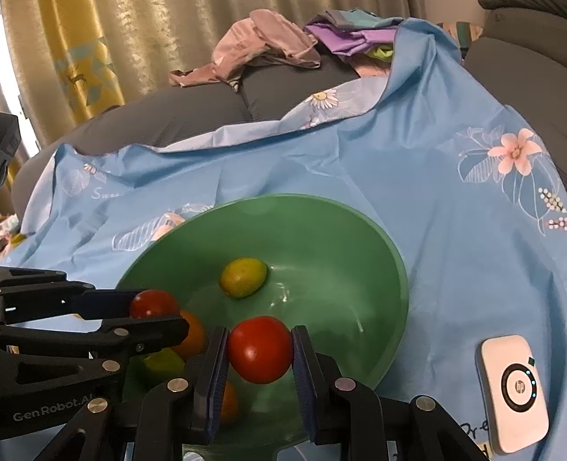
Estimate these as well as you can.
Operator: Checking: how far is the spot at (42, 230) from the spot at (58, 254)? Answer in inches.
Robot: roughly 9.1 inches
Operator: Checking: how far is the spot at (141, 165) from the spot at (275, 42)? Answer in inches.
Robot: roughly 15.9 inches
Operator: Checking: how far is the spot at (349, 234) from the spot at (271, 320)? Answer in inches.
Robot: roughly 4.5 inches
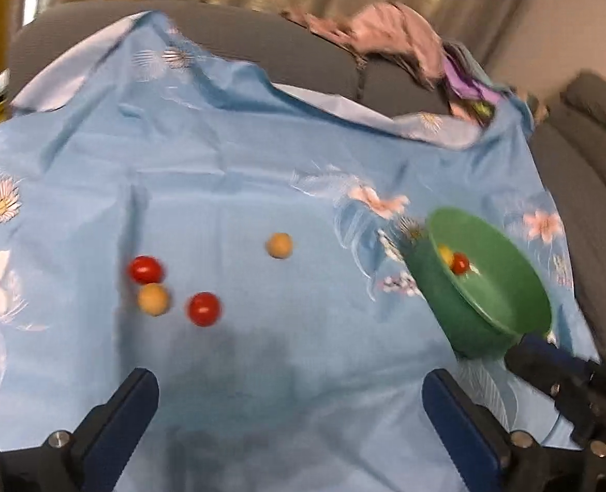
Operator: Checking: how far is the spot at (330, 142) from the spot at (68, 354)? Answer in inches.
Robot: roughly 20.9 inches
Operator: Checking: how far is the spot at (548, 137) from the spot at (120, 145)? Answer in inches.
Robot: roughly 42.6 inches
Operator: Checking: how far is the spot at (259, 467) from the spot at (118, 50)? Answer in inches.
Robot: roughly 24.7 inches
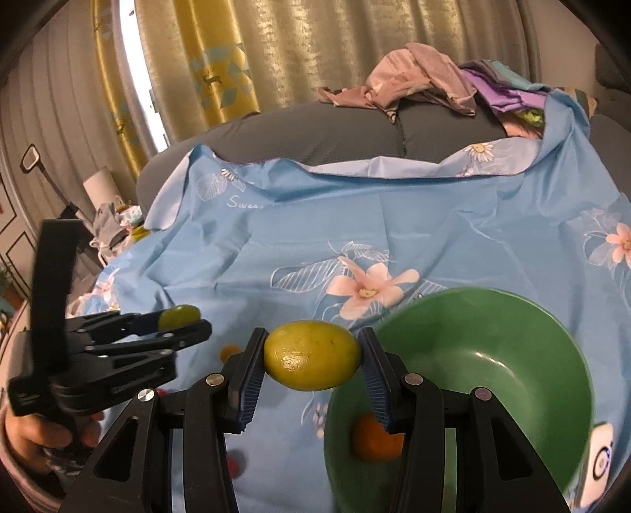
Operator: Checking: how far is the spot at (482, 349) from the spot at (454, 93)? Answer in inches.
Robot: roughly 19.2 inches
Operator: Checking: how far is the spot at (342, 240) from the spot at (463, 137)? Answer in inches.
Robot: roughly 14.6 inches
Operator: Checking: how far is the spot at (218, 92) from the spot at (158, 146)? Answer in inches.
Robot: roughly 15.0 inches
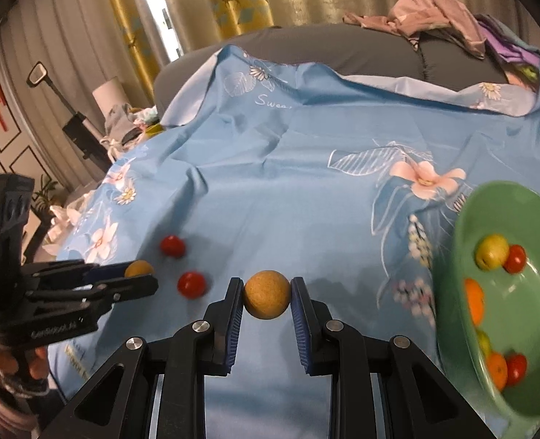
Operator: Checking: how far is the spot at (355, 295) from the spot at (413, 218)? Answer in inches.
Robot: roughly 3.4 inches
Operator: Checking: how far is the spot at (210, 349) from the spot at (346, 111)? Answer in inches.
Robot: roughly 18.2 inches
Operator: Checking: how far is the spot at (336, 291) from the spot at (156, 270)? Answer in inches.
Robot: roughly 7.6 inches
